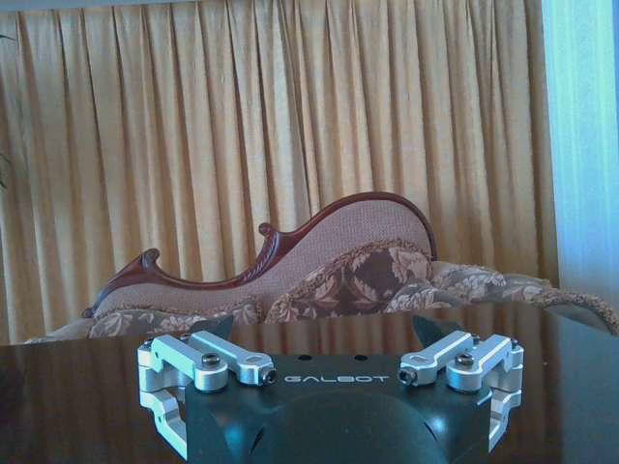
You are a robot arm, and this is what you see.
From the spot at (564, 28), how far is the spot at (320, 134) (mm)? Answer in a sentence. distance from the spot at (564, 28) to the spot at (320, 134) is roughly 1328mm
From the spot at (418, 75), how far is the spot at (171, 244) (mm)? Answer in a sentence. distance from the spot at (418, 75) to the spot at (171, 244) is roughly 1851mm
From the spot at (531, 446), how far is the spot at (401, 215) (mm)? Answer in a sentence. distance from the spot at (531, 446) to the spot at (401, 215) is roughly 1567mm
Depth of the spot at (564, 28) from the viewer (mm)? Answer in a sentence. The distance between the lens and the spot at (564, 28) is 1820mm.
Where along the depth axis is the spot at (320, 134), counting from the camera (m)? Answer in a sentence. The spot at (320, 134) appears at a camera distance of 2.349m.
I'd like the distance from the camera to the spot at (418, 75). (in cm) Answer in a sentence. From the lens, the spot at (418, 75) is about 234.9cm away.
